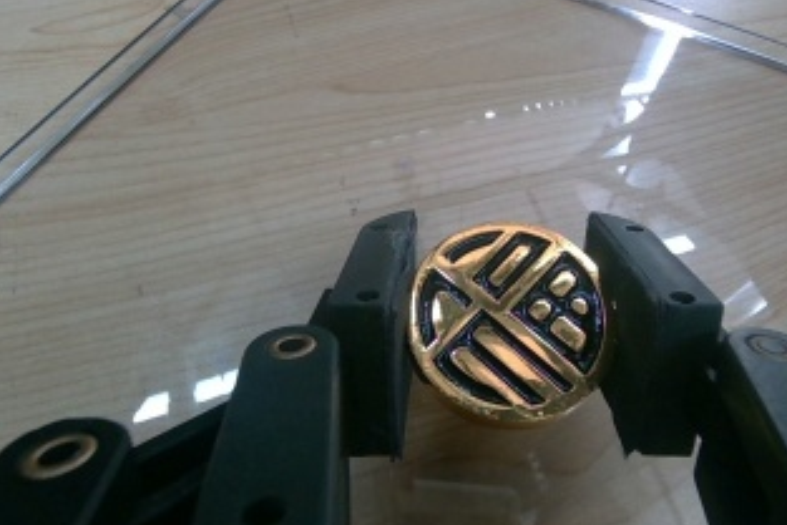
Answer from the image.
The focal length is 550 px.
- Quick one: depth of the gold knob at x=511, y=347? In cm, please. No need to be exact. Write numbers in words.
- Eight centimetres.
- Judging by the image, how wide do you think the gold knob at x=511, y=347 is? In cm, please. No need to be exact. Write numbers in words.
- Three centimetres.
